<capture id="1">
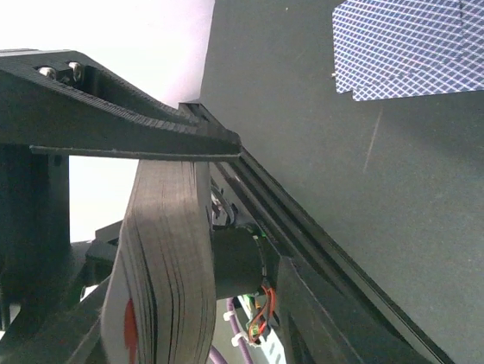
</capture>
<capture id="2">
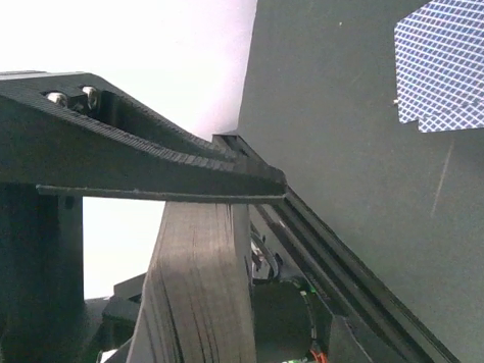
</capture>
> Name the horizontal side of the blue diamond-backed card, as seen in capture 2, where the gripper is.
left
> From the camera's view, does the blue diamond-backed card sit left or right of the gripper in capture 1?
right
